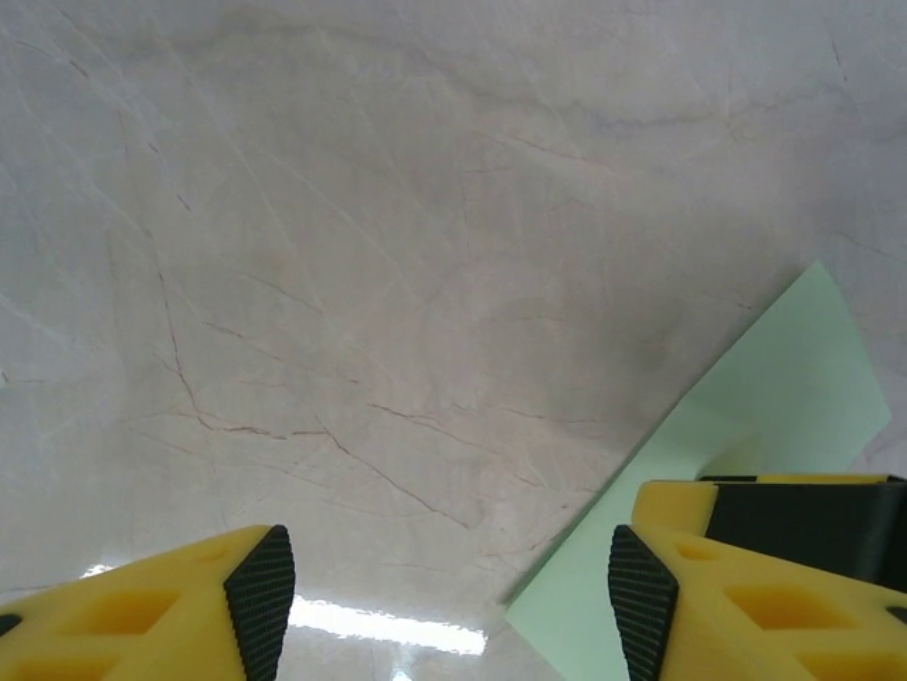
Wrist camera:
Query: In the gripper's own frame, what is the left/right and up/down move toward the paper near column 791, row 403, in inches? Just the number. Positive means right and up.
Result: 5.9, -2.3
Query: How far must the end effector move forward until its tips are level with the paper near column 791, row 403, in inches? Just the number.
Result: 5.4
